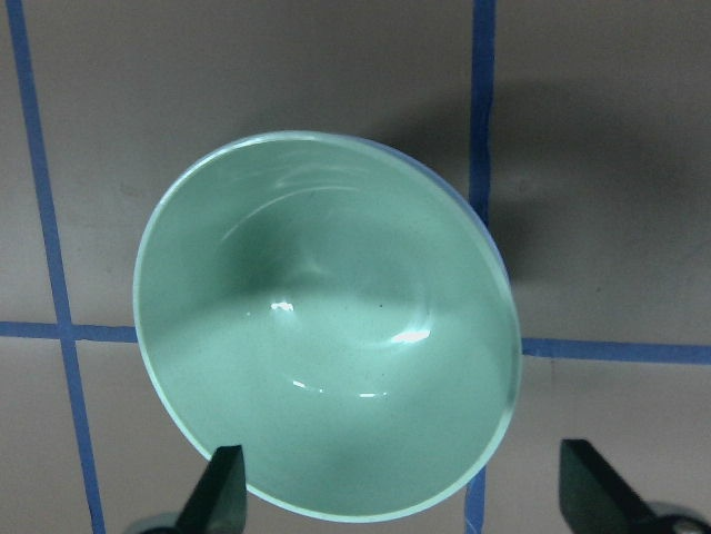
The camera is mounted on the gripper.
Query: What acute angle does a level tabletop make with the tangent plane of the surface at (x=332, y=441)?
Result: 63°
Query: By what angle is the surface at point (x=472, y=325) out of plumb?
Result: 24°
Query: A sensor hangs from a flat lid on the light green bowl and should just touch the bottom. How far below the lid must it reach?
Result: 2.9 in
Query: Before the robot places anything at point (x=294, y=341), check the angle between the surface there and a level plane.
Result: 28°
